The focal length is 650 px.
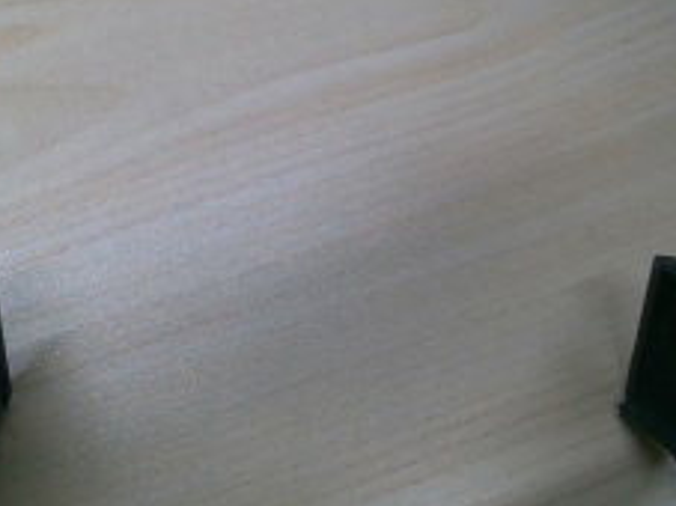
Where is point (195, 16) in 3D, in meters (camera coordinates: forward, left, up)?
(0.130, 0.030, 0.049)

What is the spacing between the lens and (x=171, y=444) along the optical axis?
9.5cm

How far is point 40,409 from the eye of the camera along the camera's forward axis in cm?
9.5

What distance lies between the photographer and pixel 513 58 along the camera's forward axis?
0.13m

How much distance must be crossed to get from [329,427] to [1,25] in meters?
0.10

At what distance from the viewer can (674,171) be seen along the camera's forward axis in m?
0.13

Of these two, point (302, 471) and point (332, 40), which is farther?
point (332, 40)

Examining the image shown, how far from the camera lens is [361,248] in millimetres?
113

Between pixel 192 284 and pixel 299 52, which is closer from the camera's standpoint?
pixel 192 284

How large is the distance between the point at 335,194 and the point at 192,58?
0.135 feet

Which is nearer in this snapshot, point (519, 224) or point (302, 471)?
point (302, 471)

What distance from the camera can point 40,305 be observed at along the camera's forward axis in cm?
10.1

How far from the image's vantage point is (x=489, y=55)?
0.13 meters

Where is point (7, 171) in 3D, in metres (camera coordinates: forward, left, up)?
(0.110, 0.060, 0.015)

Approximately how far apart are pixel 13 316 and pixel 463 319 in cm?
7.4

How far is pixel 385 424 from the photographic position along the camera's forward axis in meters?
0.10

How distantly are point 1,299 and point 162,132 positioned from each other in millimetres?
41

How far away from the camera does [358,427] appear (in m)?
0.10

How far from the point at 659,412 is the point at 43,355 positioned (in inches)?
3.51

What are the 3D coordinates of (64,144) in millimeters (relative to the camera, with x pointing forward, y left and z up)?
(114, 50, 20)
